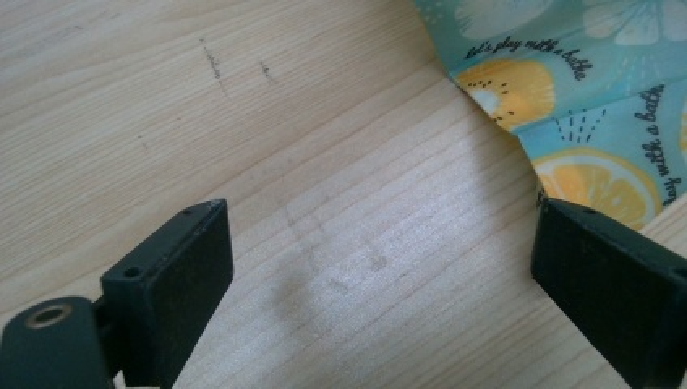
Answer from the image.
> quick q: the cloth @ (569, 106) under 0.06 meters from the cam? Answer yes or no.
no
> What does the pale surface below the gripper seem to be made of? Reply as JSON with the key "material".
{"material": "wood or wood-effect laminate"}
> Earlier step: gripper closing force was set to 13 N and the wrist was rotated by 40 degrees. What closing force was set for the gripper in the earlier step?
13 N
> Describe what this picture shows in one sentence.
Two black gripper fingers are held over a pale wooden surface with a few dark marks, and a blue-green sheet printed with yellow citrus slices and black lettering lies at the upper right.
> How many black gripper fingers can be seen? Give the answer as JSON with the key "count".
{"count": 2}
